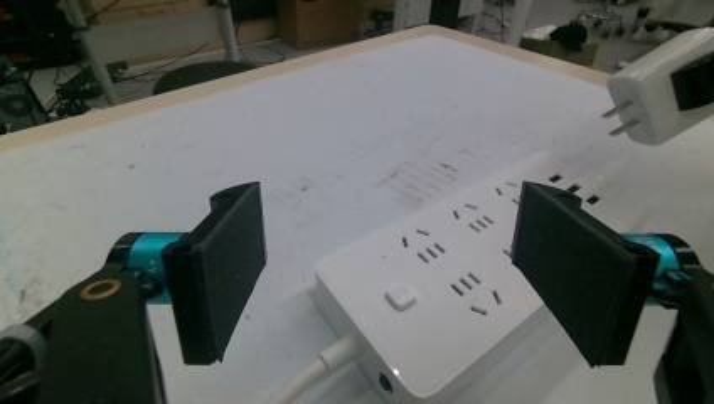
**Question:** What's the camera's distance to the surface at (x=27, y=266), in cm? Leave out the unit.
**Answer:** 22.3

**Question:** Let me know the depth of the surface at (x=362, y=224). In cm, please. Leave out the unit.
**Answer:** 26.1

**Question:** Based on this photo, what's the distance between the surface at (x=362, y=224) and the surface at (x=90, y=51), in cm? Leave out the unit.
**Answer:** 164.8

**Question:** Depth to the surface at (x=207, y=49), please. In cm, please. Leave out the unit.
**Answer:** 228.1

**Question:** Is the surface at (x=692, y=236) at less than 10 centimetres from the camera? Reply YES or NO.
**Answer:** NO

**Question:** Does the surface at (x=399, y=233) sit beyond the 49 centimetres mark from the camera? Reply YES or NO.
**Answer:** NO

